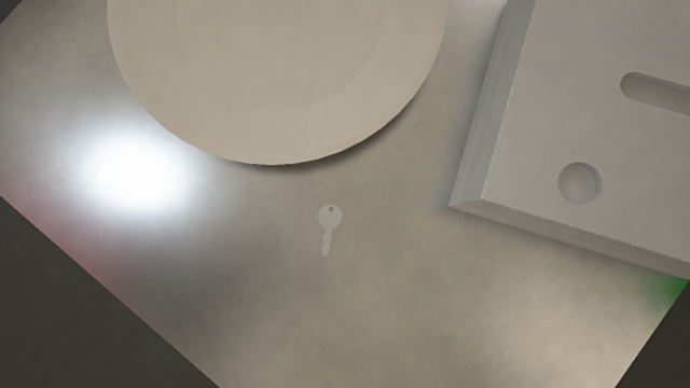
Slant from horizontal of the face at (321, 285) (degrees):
0
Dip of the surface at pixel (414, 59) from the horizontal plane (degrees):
21
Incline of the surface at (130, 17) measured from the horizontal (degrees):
21
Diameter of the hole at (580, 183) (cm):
2.6
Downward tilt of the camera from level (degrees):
84
